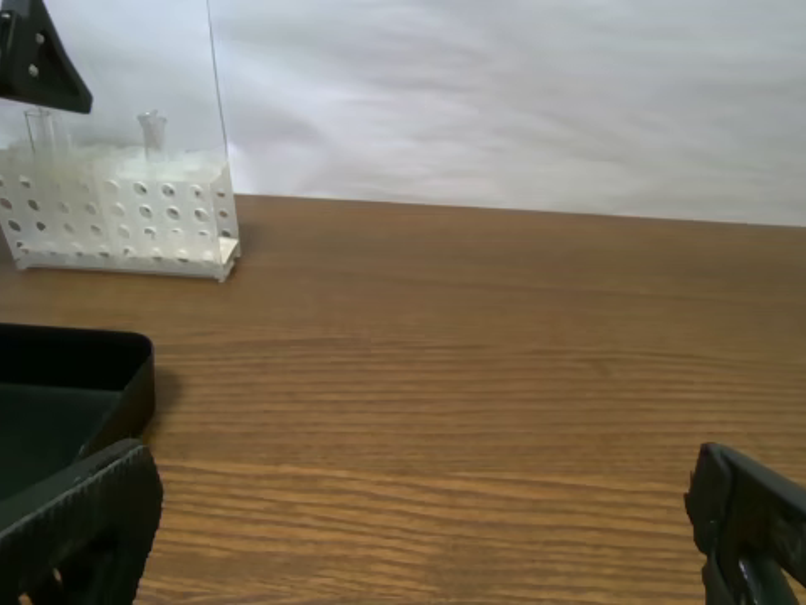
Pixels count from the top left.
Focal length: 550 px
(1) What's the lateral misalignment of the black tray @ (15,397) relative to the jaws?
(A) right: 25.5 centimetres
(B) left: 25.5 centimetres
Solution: (B)
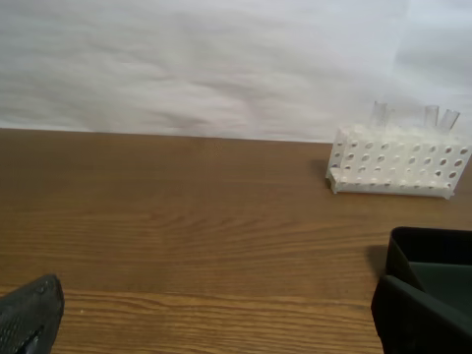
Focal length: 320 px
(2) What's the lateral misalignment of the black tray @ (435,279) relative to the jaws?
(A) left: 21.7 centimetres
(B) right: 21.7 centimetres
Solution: (B)
